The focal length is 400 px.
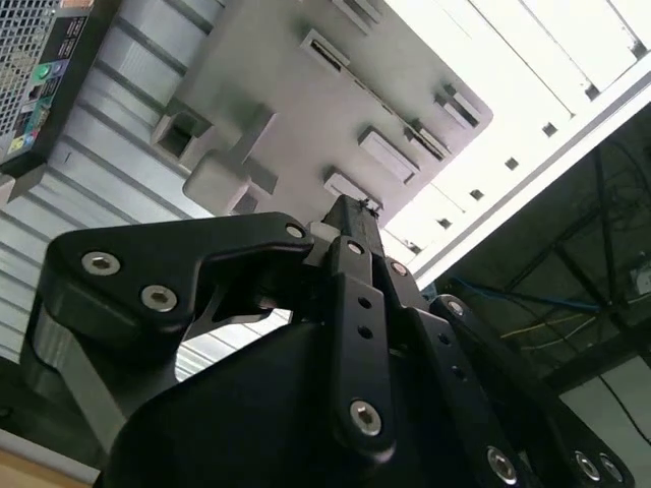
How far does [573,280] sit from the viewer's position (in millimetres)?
1366

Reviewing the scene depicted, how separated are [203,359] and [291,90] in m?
0.342

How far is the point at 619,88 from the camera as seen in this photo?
0.322 m

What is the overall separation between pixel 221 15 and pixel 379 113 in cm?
14.2

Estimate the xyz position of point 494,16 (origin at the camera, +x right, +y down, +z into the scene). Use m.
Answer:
(0.128, -0.169, 0.299)

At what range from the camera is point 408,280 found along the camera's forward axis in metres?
0.123

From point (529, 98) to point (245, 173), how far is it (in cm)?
25.0

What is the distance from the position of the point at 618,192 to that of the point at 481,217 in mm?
1127

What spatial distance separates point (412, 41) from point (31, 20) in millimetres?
252

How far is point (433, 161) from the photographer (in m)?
0.349

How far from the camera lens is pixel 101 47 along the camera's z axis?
304mm

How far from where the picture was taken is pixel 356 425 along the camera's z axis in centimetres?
6.1

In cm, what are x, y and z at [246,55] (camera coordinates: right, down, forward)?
(-6.0, -14.5, 31.2)

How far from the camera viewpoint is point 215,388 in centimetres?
6.4

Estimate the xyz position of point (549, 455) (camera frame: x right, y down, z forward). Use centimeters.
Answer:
(4.7, 4.4, 8.3)

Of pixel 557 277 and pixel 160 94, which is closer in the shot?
pixel 160 94

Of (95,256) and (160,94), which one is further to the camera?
(160,94)

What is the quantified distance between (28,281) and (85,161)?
0.176m

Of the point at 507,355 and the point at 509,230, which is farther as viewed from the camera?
the point at 509,230

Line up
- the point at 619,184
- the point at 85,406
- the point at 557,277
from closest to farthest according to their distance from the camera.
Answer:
the point at 85,406 < the point at 619,184 < the point at 557,277

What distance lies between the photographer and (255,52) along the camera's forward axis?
31.1cm

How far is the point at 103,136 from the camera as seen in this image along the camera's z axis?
35.6cm

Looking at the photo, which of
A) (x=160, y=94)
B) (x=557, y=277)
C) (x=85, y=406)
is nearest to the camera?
(x=85, y=406)
